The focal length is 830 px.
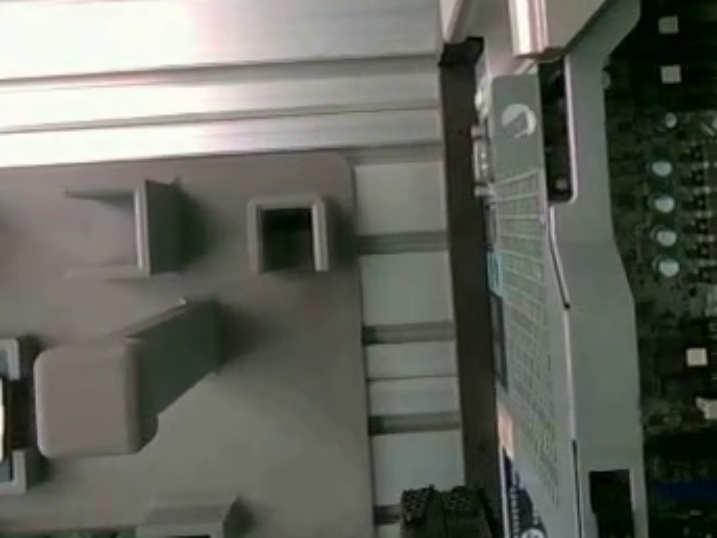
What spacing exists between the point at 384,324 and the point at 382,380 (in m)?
0.025

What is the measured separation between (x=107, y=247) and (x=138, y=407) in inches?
6.01

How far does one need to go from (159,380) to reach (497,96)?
5.42 inches

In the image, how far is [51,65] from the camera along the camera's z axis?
1.208 feet

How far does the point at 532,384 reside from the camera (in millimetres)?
261

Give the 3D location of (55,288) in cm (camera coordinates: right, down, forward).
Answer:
(-13.2, 0.8, 36.8)

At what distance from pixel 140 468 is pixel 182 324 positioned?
0.090 m

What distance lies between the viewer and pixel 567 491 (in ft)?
0.699

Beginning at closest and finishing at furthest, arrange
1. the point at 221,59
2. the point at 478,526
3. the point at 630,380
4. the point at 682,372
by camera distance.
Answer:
the point at 478,526
the point at 630,380
the point at 682,372
the point at 221,59

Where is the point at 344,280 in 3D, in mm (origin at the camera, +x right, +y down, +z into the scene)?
(-6, 4, 364)

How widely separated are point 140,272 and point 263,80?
102mm

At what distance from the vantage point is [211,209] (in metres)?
0.364

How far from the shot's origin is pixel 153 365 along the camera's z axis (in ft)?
0.825

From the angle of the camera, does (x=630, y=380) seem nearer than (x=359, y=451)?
Yes

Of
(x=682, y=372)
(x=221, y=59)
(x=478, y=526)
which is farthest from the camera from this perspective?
(x=221, y=59)

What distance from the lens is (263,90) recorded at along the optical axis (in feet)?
1.199

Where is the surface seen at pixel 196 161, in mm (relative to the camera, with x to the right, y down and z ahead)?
(-71, -48, 365)

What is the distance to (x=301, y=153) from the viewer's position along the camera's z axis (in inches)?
14.26

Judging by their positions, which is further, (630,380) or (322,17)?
(322,17)

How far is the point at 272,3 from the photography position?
363 millimetres

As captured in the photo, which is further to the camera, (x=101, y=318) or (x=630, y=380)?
(x=101, y=318)

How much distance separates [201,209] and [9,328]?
9.8cm

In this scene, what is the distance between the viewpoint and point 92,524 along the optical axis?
0.372 m
